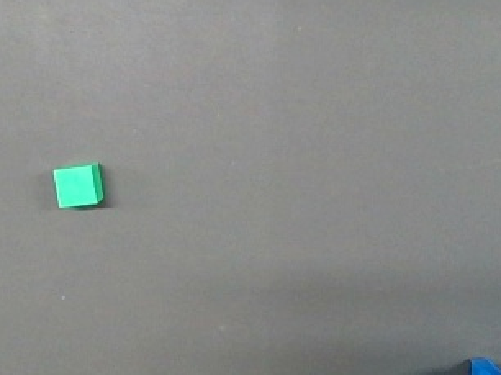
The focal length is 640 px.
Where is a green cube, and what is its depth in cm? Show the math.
Position in the image: (77, 184)
Edges: (55, 189), (101, 183)
Apparent span = √((101 - 55)² + (189 - 183)²) = 46 px
Physical span ≈ 4.3 cm
Depth = focal length · physical span / apparent span = 640 · 4.3 / 46 = 59.8 cm
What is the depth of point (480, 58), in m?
0.573
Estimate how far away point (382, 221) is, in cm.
60.4
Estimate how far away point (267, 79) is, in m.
0.582
